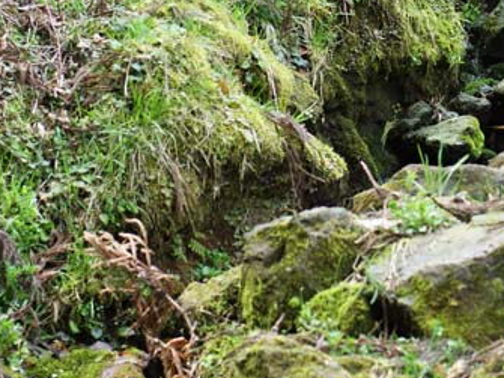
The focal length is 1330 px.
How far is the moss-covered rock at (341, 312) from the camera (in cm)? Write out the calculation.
Edges: (296, 321), (376, 321)
True span ~ 20.5 cm
Span in the image = 376 - 296 = 80 px
Distance = focal length * true span / span in the image = 1330 * 20.5 / 80 = 340.8 cm
